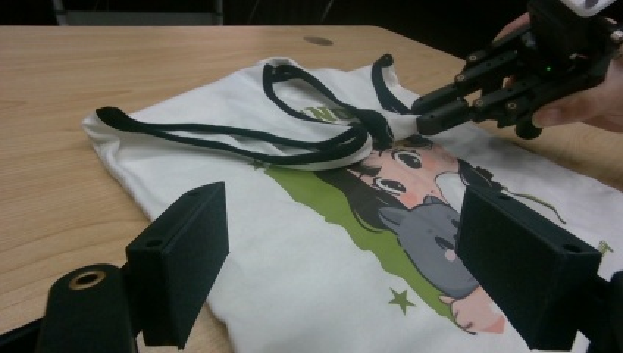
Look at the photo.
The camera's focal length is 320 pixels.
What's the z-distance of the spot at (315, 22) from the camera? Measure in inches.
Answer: 53.6
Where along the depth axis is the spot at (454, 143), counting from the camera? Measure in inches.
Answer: 11.8
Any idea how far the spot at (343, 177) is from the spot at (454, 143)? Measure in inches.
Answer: 5.4
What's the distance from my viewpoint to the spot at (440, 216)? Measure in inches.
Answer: 8.2
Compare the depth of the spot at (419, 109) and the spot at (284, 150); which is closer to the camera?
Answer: spot at (284, 150)
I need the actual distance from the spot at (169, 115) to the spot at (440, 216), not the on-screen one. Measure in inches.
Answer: 8.1
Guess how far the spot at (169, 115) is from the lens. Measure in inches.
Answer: 9.3
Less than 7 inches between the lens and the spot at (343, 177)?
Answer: no
